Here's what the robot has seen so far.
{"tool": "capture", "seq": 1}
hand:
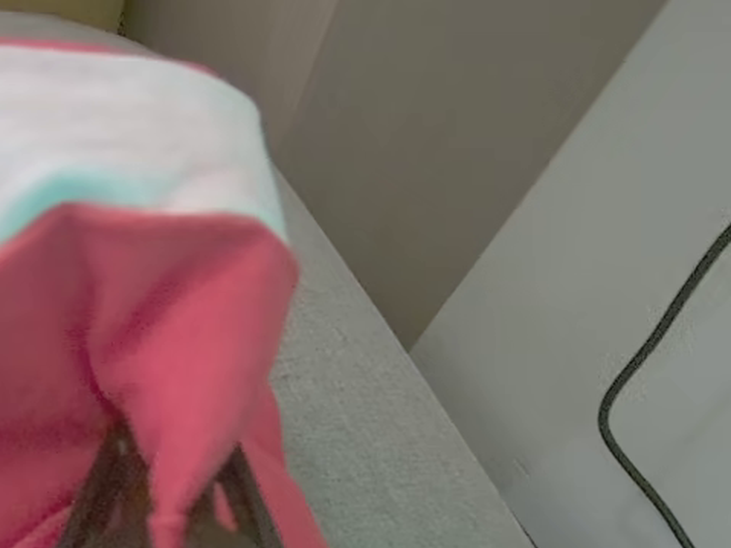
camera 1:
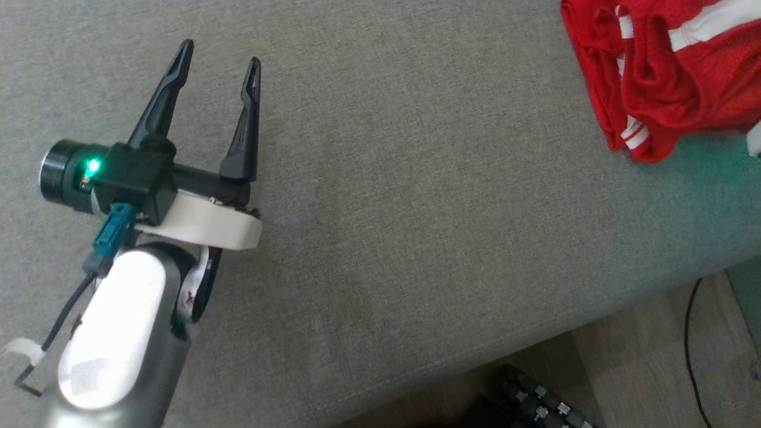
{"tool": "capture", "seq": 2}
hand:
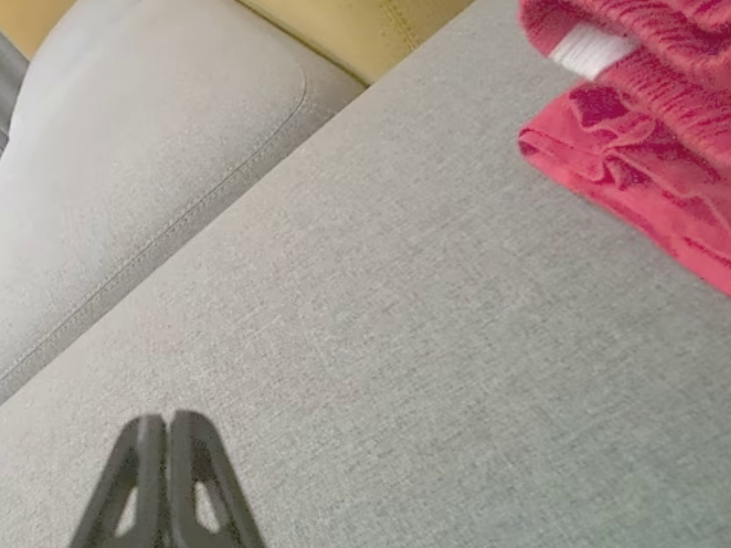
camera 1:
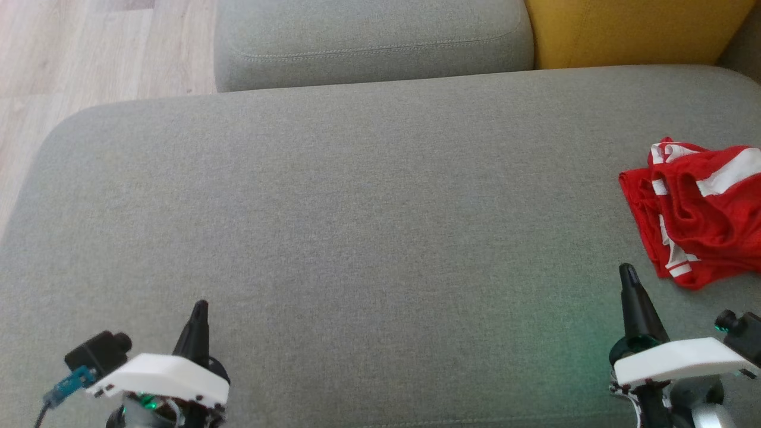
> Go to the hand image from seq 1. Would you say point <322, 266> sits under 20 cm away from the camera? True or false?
False.
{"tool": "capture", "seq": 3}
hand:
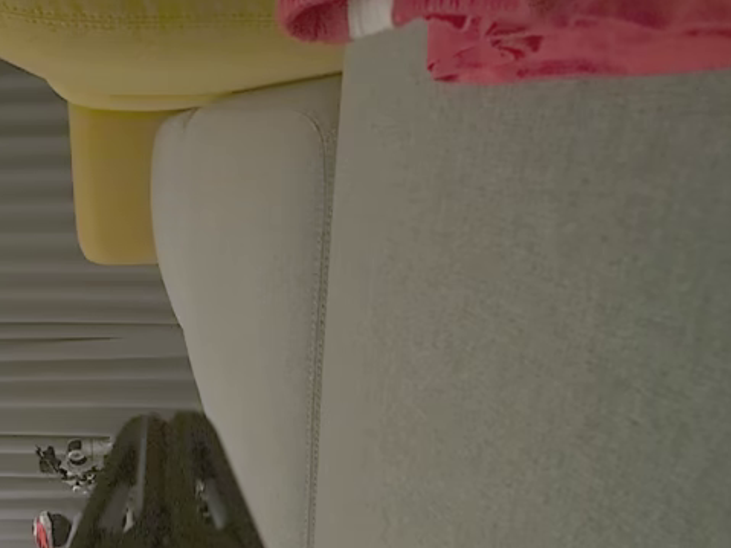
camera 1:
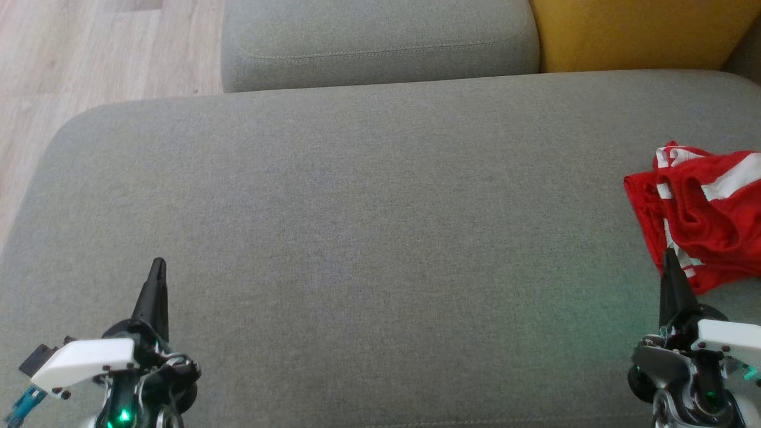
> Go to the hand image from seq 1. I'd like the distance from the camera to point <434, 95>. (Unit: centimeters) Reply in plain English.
45.0 cm or so.
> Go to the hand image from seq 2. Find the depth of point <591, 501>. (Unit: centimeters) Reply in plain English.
Point <591, 501> sits about 19.5 cm away.
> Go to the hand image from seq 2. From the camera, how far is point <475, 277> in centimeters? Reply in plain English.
26.9 cm, roughly.
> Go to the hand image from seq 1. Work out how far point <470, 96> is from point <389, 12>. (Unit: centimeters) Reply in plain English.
That's roughly 9.5 cm.
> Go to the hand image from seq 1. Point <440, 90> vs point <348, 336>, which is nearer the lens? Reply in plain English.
It looks like point <348, 336> is nearer.
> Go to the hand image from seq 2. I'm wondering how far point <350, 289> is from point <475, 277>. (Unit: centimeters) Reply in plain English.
I'd say 5.4 cm.
